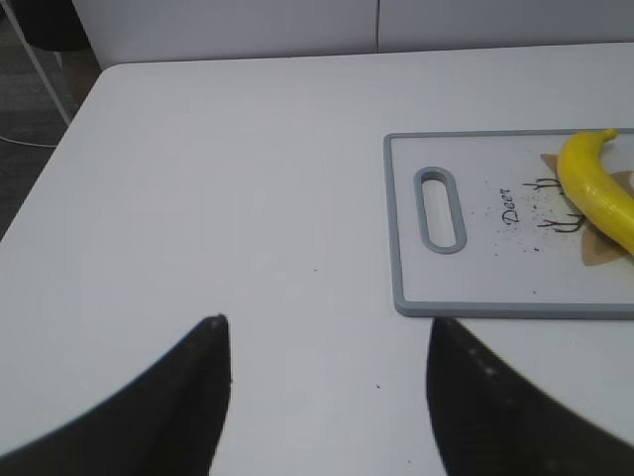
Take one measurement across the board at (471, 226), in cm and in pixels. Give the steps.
Physical span ≈ 17.7 cm
Edge pixels: (390, 228), (591, 224)
Span in pixels = √((591 - 390)² + (228 - 224)²) = 201 px
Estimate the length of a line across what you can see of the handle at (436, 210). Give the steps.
Physical span ≈ 4.0 cm
Edge pixels: (418, 213), (461, 207)
Span in pixels = √((461 - 418)² + (213 - 207)²) = 43 px
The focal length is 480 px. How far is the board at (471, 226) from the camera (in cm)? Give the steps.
Depth = focal length × physical span / span in pixels = 480 × 17.7 / 201 = 42.3 cm
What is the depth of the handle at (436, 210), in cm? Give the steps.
Depth = focal length × physical span / span in pixels = 480 × 4.0 / 43 = 44.7 cm
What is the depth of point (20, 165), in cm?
165.8
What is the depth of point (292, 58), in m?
0.67
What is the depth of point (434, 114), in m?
0.57
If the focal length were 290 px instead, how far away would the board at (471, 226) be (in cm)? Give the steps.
Depth = focal length × physical span / span in pixels = 290 × 17.7 / 201 = 25.5 cm
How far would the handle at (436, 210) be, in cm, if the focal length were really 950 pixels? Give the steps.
Depth = focal length × physical span / span in pixels = 950 × 4.0 / 43 = 88.4 cm
